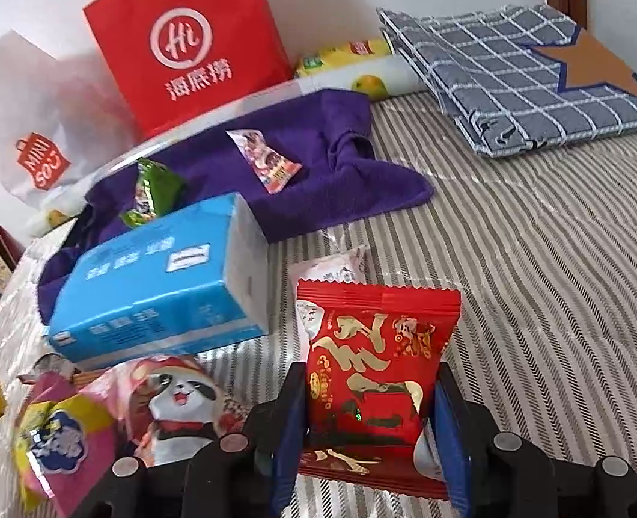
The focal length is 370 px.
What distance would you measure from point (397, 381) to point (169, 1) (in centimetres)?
49.1

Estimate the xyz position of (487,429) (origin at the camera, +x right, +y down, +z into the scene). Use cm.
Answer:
(3.8, 3.9, 7.2)

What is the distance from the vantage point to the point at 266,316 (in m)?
0.227

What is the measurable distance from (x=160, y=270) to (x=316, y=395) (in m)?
0.140

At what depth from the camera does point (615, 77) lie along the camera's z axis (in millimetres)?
280

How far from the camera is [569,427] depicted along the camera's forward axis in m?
0.127

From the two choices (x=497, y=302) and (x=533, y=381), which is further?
(x=497, y=302)

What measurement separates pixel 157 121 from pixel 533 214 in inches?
19.32

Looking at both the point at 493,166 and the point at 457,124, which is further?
the point at 457,124

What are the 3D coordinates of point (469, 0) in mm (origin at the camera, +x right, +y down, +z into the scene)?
(223, -423, 453)

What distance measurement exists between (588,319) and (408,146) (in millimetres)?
229

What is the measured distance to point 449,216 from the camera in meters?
0.247

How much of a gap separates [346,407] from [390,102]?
400 millimetres

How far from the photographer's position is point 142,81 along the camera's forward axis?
0.431 m

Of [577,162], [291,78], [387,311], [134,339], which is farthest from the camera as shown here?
[291,78]

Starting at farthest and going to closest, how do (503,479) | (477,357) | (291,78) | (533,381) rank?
1. (291,78)
2. (477,357)
3. (533,381)
4. (503,479)

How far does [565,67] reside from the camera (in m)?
0.314

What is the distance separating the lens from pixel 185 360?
17.2 centimetres

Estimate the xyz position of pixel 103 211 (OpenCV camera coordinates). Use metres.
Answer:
(-0.280, -0.063, 0.418)

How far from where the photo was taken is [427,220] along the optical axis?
0.251m

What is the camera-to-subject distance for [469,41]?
1.251ft

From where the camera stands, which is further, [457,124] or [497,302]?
[457,124]

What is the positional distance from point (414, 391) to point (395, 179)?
7.72 inches
